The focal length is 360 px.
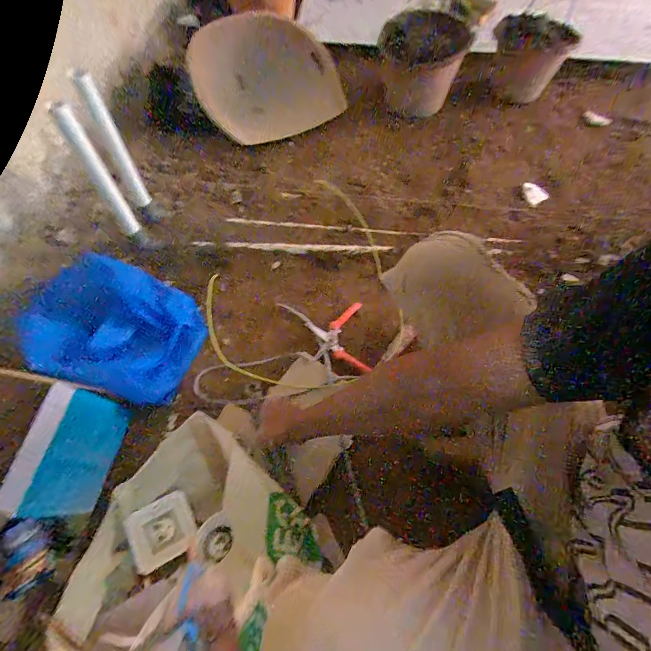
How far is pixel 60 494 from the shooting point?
54.1cm

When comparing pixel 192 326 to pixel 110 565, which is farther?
pixel 192 326

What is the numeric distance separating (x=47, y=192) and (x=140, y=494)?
727mm

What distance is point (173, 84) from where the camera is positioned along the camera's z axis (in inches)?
27.95

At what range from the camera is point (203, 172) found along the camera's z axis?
861 mm

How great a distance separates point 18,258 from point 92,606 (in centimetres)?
67.6

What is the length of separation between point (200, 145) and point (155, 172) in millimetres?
145

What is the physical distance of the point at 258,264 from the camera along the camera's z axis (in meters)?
0.847

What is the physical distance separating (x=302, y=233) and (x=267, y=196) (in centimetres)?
12.4

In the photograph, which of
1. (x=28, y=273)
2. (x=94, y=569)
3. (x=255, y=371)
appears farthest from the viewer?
(x=28, y=273)

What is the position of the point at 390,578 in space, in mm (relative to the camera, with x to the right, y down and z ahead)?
(64, 249, 352)

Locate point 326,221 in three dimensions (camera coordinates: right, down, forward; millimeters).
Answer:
(2, -252, 870)

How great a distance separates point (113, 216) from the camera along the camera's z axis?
2.468 ft

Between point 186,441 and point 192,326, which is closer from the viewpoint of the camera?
point 186,441

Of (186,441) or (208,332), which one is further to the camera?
(208,332)

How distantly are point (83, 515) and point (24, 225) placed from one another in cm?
62.4

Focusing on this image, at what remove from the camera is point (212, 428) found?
2.080 feet

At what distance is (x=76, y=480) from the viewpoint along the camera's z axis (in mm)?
560

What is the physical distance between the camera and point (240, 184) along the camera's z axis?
2.862 feet

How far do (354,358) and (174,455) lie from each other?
14.51 inches

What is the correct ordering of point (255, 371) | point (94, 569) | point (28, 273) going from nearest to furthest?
point (94, 569) → point (255, 371) → point (28, 273)

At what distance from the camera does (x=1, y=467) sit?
1.709 ft

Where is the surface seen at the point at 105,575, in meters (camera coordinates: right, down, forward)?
(-0.313, 0.355, 0.509)
